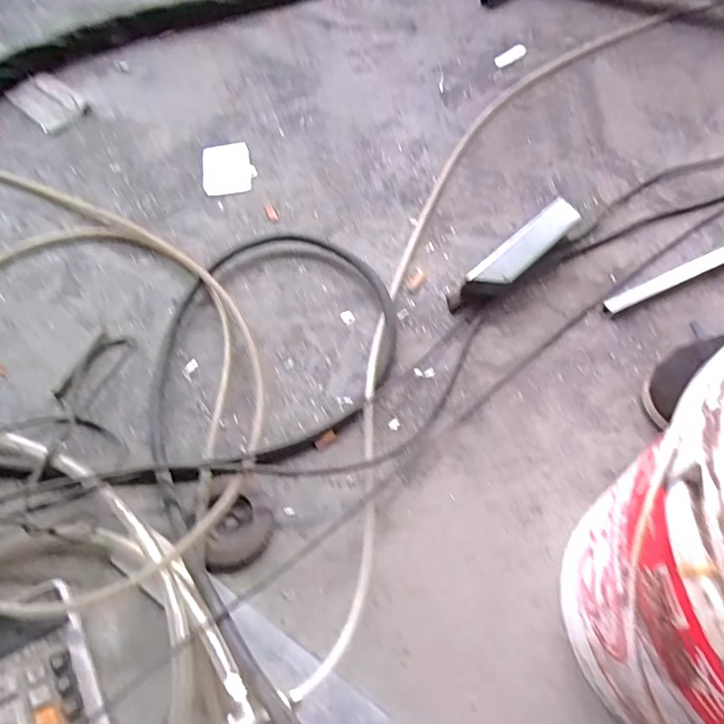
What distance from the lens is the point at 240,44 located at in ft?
3.479

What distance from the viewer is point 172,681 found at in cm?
51.7

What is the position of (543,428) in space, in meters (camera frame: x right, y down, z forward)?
(0.210, 0.077, 0.644)

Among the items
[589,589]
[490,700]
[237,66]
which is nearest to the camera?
[589,589]

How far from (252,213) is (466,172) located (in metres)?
0.327

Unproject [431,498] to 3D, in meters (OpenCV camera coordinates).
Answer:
(0.076, 0.148, 0.606)

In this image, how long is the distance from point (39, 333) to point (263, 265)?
12.27 inches

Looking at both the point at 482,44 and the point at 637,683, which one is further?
the point at 482,44

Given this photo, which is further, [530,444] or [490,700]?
[530,444]

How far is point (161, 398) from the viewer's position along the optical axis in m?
0.687

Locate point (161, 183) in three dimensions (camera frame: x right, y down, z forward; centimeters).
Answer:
(-31.6, -28.1, 87.4)

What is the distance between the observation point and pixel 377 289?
2.530 feet

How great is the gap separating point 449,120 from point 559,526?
71.1 cm

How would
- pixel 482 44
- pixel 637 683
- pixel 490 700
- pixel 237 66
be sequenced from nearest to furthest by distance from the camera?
pixel 637 683 < pixel 490 700 < pixel 482 44 < pixel 237 66

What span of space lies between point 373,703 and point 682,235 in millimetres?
695

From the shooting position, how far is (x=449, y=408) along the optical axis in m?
0.663

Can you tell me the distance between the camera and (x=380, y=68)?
3.299 feet

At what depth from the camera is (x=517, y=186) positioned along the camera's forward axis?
0.835 metres

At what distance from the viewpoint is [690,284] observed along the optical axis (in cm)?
72.5

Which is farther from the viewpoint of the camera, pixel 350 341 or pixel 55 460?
pixel 350 341

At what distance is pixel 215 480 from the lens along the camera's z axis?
61.7cm

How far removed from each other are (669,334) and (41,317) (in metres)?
0.828

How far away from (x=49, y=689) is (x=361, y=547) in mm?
315
